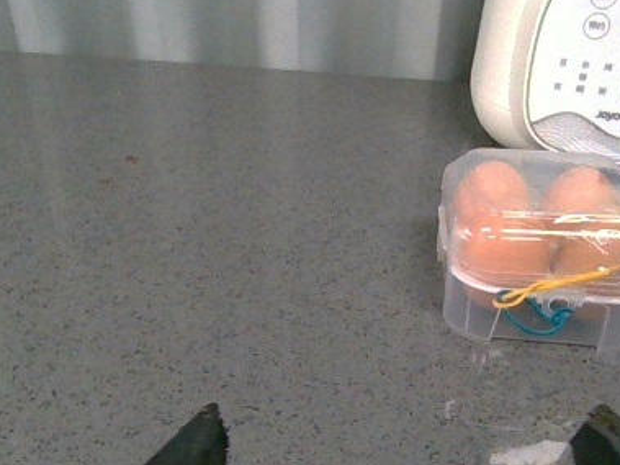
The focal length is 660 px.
Q1. Which is closest to the camera between point (244,405) and point (586,38)?
A1. Point (244,405)

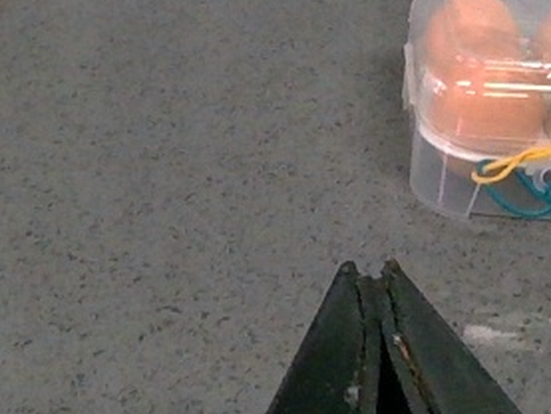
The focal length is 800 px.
Q2. Which is closest to the camera between point (325,152) and point (76,18)?
A2. Point (325,152)

